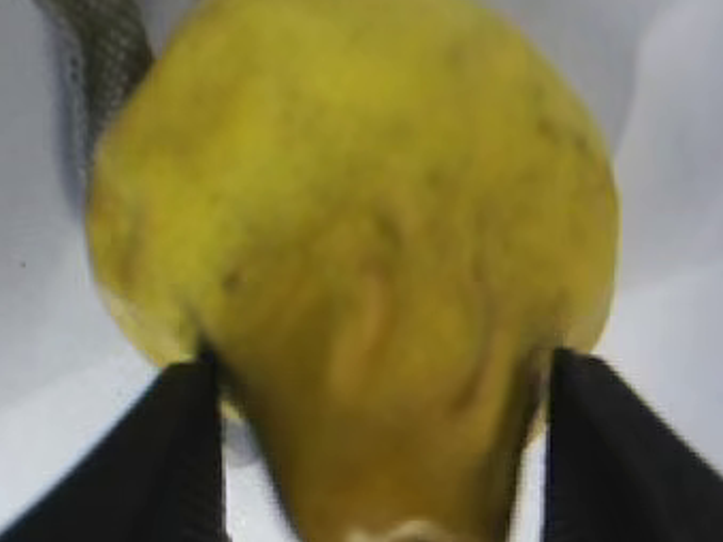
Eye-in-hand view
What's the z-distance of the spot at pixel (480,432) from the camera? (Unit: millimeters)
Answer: 112 millimeters
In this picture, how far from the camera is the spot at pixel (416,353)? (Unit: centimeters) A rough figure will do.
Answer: 11 centimeters
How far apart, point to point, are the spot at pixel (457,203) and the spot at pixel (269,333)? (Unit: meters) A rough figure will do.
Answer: 0.03 meters
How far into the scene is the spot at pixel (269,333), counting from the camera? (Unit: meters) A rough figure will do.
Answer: 0.12 meters
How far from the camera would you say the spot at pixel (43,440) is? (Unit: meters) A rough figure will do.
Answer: 0.22 meters
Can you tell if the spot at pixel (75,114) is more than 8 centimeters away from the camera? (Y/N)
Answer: Y
